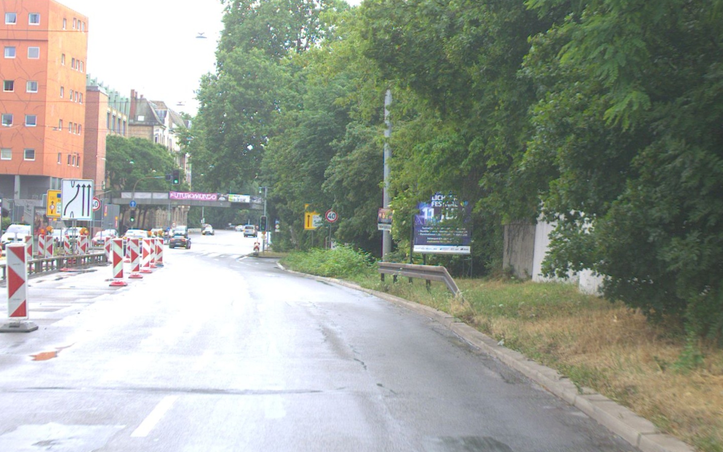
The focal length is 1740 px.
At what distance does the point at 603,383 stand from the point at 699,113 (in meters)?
3.13

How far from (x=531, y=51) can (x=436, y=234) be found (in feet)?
96.9

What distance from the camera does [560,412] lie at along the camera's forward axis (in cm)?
1488

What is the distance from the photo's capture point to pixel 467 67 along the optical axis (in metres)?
28.7

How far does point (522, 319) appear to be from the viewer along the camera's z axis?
26693 mm

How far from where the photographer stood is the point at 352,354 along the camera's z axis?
20.6 meters

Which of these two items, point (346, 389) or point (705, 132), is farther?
point (705, 132)

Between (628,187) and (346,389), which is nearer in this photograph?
(346,389)

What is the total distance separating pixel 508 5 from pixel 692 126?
19.1 ft

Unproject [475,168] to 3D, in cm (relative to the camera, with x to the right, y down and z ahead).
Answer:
(285, -143, 4342)

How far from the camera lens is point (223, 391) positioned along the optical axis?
1574cm

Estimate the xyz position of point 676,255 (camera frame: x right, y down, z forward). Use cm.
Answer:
(339, 32, 1865)

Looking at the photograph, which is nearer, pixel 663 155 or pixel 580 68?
pixel 663 155

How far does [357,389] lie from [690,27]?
18.9 ft

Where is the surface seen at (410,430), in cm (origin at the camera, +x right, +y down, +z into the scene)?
(37, 154, 1309)

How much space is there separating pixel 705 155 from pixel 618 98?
160 cm

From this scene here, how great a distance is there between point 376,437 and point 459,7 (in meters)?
16.9

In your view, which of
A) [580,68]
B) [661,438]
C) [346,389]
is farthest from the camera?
[580,68]

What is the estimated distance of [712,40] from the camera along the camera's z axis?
1904 centimetres

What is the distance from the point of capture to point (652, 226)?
18822 mm

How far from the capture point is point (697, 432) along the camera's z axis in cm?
1203

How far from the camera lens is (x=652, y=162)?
18162 millimetres

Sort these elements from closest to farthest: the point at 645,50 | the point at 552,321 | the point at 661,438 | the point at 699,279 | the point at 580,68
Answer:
the point at 661,438, the point at 645,50, the point at 699,279, the point at 580,68, the point at 552,321
